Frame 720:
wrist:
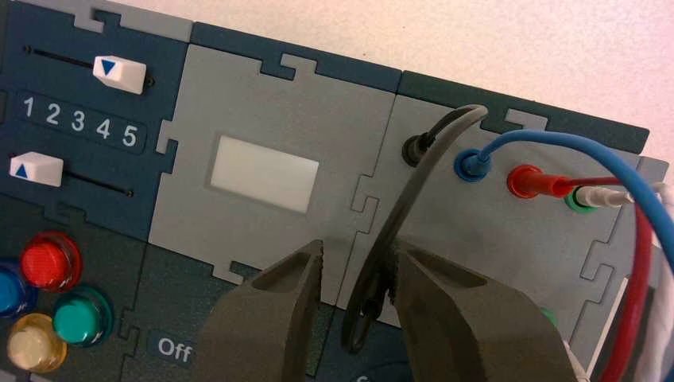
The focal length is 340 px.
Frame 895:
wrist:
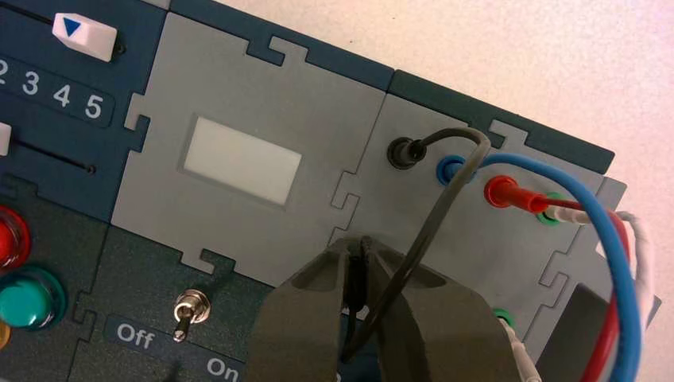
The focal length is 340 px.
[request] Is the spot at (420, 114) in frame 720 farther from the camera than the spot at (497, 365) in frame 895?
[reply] Yes
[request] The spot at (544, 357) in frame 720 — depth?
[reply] Around 7.0 cm
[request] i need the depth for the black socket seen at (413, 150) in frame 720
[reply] Around 14.0 cm
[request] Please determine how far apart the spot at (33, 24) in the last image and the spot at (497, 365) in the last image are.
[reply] Around 20.5 cm
